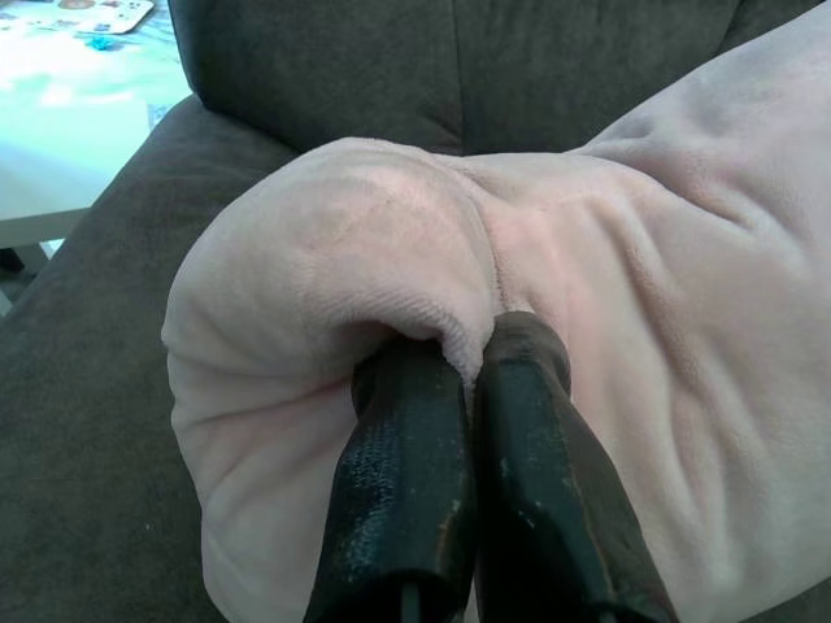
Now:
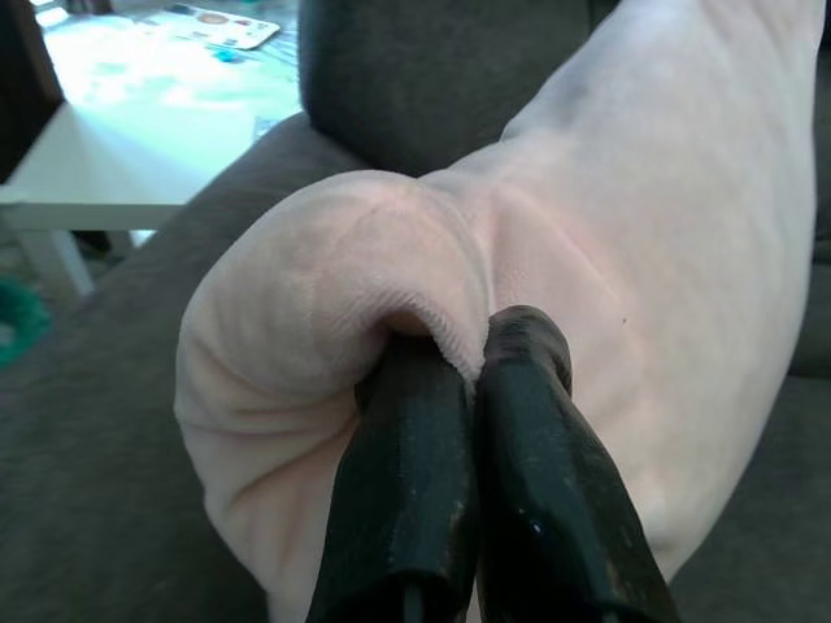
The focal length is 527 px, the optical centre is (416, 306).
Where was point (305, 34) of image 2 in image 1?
[180, 13]
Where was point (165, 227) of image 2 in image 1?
[77, 230]
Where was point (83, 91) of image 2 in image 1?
out of view
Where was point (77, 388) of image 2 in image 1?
[30, 385]
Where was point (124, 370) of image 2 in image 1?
[71, 361]
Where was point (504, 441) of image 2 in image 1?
on the gripper
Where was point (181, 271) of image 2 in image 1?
[104, 266]
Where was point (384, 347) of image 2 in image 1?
on the gripper
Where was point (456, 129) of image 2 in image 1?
[343, 89]
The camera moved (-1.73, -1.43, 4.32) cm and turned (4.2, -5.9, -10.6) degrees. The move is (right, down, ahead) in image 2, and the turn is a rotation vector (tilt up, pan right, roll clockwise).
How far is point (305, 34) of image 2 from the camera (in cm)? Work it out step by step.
Match in image 1: (180, 13)
Lens distortion: small
Corrected for the turn = (180, 13) rotated by (-4.2, 5.9, 10.6) degrees = (299, 40)
Disparity in x = 299 - 305 = -6 px, too small to triangulate
Depth by eye: about 49.8 cm
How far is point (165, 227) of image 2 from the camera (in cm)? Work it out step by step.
Match in image 1: (77, 230)
Lens distortion: small
Corrected for the turn = (77, 230) rotated by (-4.2, 5.9, 10.6) degrees = (167, 220)
Disparity in y = 220 - 227 = -7 px, too small to triangulate
Depth by eye: about 41.2 cm
